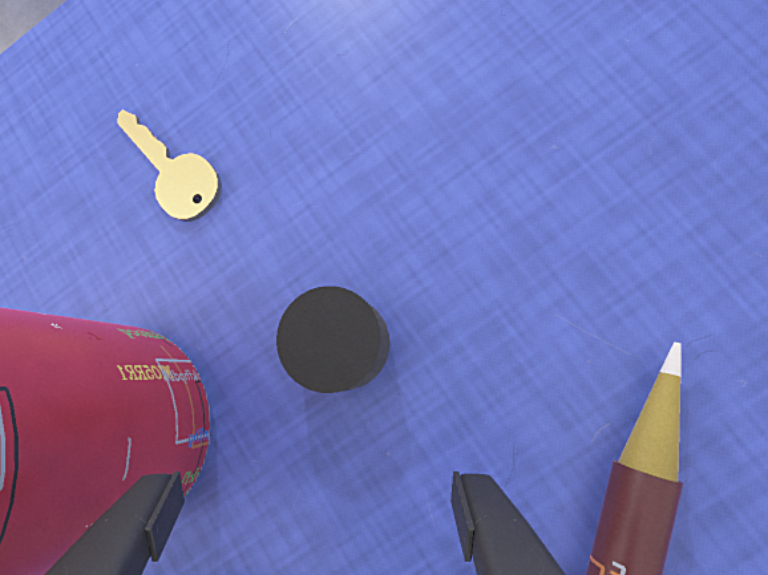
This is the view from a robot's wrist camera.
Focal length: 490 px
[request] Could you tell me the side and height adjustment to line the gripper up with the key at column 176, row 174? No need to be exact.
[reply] Left by 6 centimeters, up by 6 centimeters
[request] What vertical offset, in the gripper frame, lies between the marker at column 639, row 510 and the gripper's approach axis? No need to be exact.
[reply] Down by 2 centimeters
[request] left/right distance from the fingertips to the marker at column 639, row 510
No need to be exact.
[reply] Right by 9 centimeters
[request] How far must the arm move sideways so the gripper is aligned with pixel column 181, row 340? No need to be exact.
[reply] Left by 6 centimeters
